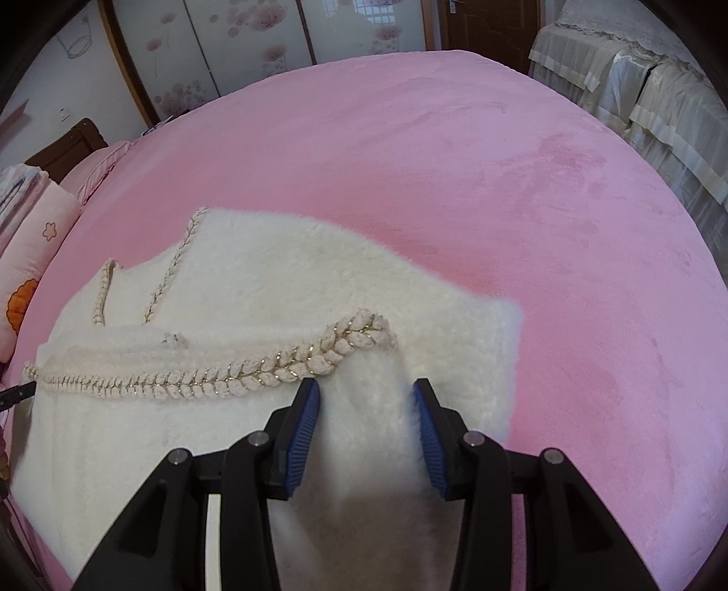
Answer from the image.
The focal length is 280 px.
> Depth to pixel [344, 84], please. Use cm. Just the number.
45.8
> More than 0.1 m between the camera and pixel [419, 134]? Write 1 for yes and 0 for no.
1
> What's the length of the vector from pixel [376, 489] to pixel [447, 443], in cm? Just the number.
4.4
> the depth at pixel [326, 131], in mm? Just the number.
301
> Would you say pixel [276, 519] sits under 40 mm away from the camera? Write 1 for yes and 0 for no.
0
